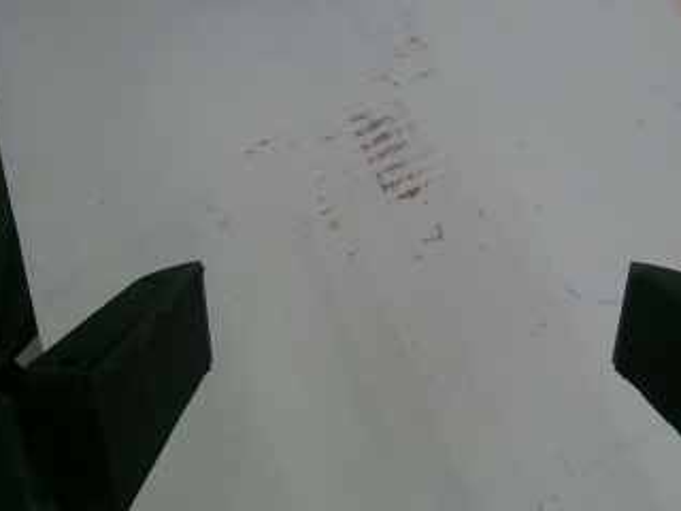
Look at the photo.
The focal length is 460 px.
The camera depth at pixel (652, 39) is 13.3 inches.
Measured from the camera, pixel (107, 241) is 11.7 inches away.
The estimated depth of pixel (443, 318) from the camera is 10.9 inches.
